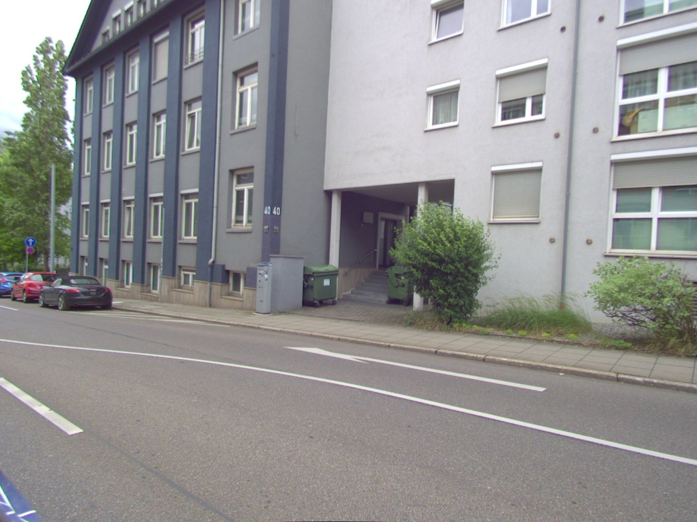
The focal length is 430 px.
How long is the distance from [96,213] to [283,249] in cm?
1556

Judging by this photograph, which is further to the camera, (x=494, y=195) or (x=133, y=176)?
(x=133, y=176)

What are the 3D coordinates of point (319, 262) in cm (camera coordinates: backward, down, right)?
(-1697, 5, -115)

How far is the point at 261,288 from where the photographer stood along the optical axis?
14.2 meters

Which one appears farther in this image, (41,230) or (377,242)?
(41,230)

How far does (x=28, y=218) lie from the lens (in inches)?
1334

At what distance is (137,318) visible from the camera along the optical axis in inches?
574

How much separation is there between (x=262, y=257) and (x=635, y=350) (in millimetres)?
10938

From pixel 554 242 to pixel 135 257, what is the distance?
61.3 feet

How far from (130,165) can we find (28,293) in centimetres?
776

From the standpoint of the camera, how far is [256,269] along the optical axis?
1535 cm

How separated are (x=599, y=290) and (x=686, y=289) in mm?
1416

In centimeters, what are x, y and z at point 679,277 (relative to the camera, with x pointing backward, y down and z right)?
(-833, 30, 620)

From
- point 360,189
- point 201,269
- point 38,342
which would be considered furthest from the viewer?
point 201,269

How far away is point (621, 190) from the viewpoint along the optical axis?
10.9 m

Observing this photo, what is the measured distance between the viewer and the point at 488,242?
12667 mm

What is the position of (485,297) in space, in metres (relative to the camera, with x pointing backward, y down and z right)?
(-12.78, 1.03, 3.99)

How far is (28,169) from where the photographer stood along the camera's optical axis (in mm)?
34761

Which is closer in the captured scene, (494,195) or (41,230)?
(494,195)

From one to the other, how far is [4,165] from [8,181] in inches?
254

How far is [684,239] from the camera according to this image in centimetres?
1014

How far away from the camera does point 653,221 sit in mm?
10519

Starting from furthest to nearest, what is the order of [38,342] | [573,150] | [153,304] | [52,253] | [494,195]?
[52,253]
[153,304]
[494,195]
[573,150]
[38,342]
